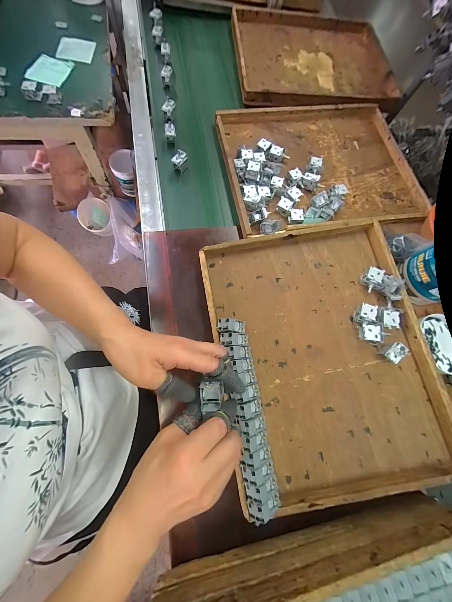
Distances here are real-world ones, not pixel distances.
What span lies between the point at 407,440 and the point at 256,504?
0.29 meters

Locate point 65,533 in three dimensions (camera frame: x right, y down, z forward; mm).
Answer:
(-219, 318, 309)

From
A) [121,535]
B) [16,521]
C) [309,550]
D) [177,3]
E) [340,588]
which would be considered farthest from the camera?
[177,3]

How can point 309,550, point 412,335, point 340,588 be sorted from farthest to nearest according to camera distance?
1. point 412,335
2. point 309,550
3. point 340,588

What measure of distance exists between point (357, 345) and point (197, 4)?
1.06 metres

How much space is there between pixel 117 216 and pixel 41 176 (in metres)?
0.63

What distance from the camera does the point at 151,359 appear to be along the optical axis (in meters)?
0.24

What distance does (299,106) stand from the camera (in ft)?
1.98

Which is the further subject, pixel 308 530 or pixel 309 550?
pixel 308 530

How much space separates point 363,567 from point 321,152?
814 mm

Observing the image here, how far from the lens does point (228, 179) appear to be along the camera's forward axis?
0.56m

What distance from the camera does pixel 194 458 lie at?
0.675 ft

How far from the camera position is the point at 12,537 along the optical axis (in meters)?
0.16

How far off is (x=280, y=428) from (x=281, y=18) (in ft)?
3.61

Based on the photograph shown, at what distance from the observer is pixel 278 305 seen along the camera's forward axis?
1.558 feet

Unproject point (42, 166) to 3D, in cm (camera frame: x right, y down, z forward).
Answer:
(-92.7, -68.0, 114.1)

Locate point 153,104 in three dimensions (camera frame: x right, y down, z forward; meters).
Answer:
(-0.201, -0.544, 0.625)

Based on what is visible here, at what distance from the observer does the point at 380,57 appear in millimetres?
676

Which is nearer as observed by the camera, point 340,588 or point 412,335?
point 340,588

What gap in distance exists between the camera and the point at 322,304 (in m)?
0.47

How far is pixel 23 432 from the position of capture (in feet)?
0.60

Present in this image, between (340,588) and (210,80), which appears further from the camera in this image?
(210,80)

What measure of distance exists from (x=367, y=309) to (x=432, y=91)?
0.80 m
